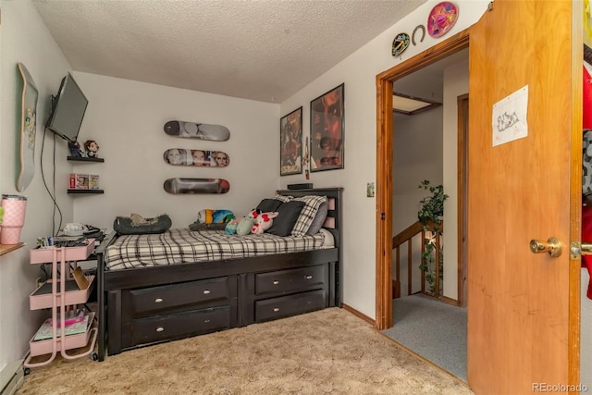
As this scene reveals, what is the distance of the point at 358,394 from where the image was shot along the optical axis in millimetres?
1596

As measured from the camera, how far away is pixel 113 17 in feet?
7.26

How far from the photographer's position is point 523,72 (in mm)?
1233

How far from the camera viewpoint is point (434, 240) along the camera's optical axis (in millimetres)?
3320

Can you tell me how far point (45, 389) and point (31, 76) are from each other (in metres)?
2.06

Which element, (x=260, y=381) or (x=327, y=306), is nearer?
(x=260, y=381)

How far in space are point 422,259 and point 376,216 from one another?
1217 mm

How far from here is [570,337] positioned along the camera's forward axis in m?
1.00

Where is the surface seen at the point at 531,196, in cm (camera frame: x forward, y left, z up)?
(119, -97, 0)

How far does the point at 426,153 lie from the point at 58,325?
4565 mm

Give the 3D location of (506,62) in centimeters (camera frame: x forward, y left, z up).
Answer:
(134, -98, 63)

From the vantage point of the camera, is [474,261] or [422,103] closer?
[474,261]

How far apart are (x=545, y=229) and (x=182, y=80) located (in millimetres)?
3611

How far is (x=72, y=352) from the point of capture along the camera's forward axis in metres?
2.04

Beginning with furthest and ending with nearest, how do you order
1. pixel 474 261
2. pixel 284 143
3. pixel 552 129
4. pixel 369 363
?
pixel 284 143 > pixel 369 363 > pixel 474 261 > pixel 552 129

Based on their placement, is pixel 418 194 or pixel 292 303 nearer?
pixel 292 303

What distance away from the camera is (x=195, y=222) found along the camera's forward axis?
3.77m

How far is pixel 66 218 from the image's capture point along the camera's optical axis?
289 centimetres

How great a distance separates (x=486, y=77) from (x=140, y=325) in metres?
2.72

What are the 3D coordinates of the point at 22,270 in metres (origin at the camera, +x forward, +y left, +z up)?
(1.92, 1.82, -0.49)

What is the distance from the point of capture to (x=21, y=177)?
182 centimetres

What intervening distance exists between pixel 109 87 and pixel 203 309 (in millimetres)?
2808

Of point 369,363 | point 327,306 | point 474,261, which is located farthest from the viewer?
point 327,306
